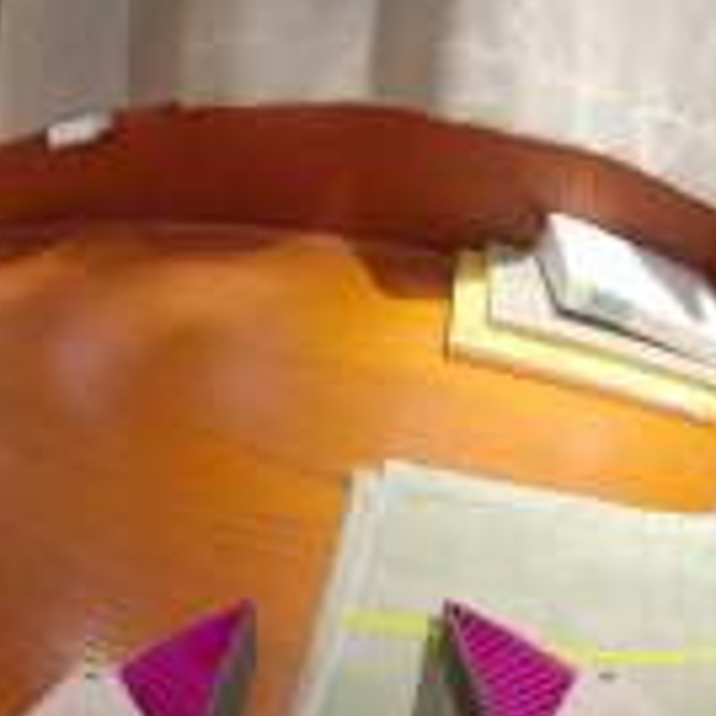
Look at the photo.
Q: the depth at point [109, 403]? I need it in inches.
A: Point [109, 403] sits about 11.6 in away.
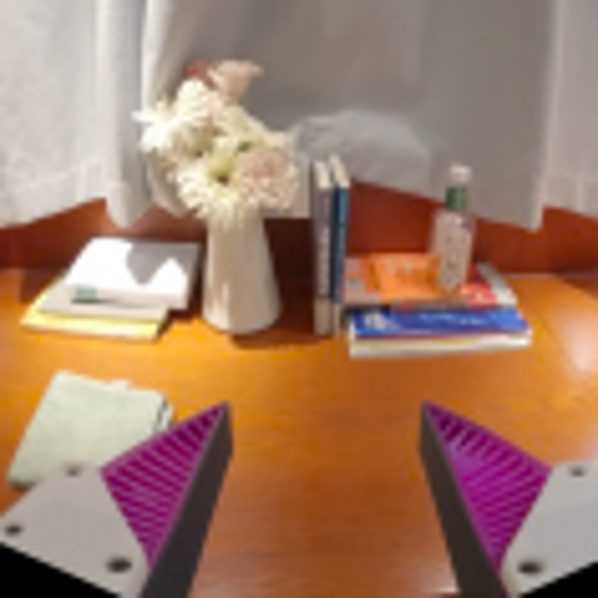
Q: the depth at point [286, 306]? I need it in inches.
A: Point [286, 306] sits about 30.0 in away.
